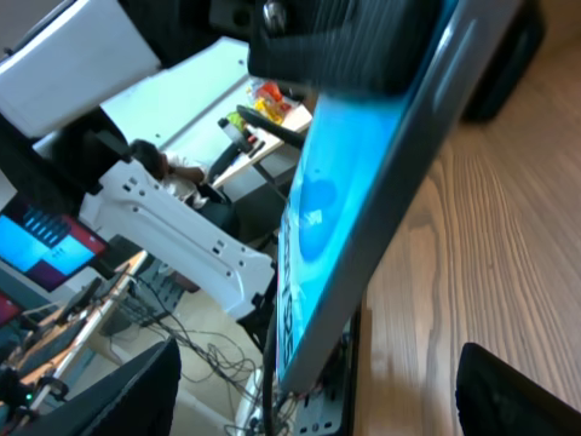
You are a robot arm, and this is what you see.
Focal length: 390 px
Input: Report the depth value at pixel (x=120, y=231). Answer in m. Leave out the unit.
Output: 0.387
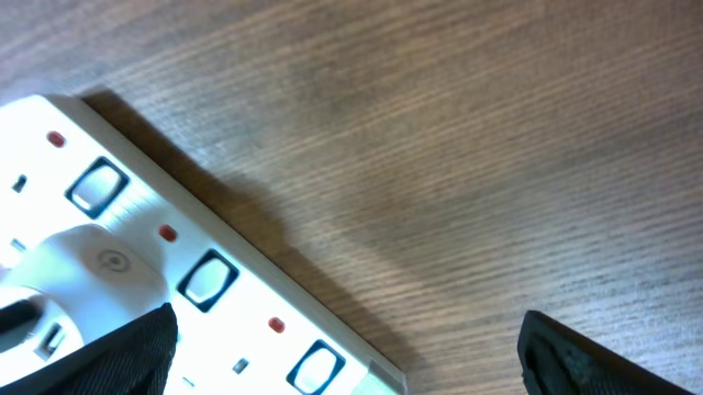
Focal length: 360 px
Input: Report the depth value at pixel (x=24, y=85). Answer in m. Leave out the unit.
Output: 0.151
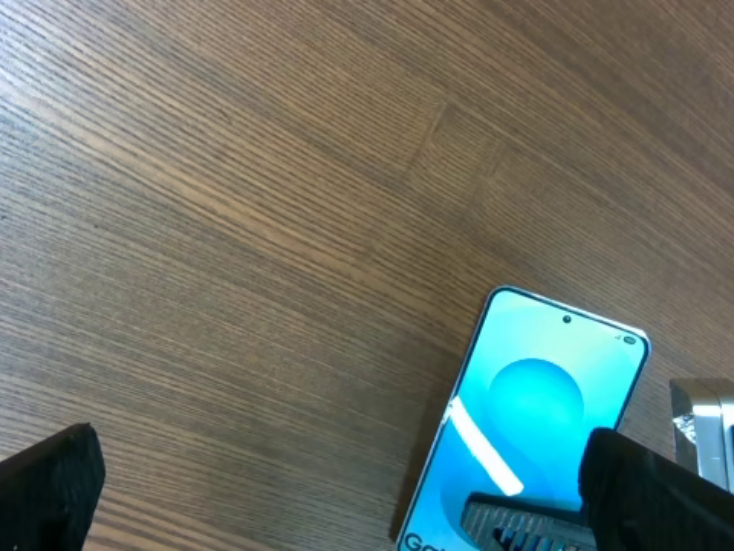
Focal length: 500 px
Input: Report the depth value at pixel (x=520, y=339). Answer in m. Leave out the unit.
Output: 0.240
